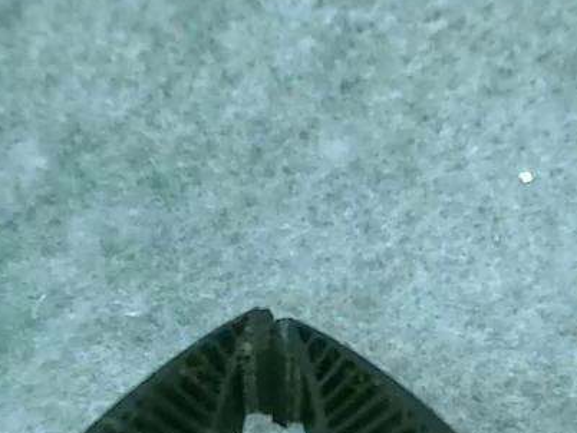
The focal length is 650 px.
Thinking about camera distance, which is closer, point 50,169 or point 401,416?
point 401,416

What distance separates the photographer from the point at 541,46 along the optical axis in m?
0.114

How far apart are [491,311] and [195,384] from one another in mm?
63

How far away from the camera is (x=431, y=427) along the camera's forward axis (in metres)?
0.093

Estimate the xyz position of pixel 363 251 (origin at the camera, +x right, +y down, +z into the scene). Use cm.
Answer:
(1.5, 0.7, 12.9)

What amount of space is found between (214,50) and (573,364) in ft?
0.316

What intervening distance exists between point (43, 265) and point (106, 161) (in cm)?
2.6

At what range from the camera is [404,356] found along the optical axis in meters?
0.136

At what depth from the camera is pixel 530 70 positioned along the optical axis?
11.6cm

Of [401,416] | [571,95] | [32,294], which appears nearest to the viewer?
[401,416]

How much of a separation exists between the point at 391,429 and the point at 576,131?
0.216 ft

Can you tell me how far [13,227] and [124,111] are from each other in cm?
3.3

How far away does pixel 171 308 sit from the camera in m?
0.136

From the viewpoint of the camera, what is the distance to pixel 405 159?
12.2 cm

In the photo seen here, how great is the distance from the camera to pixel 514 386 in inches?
5.33

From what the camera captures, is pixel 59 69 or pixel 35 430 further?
pixel 35 430

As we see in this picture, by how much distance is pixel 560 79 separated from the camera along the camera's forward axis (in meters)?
0.116

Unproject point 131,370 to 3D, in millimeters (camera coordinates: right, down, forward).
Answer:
(-33, 33, 141)

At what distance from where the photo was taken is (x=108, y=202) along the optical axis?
129mm

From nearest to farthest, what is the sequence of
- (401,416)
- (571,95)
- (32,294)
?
(401,416) → (571,95) → (32,294)

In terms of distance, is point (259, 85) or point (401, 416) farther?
point (259, 85)

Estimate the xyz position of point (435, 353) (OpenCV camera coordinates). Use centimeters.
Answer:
(3.1, 2.9, 13.5)

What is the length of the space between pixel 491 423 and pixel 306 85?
0.083m
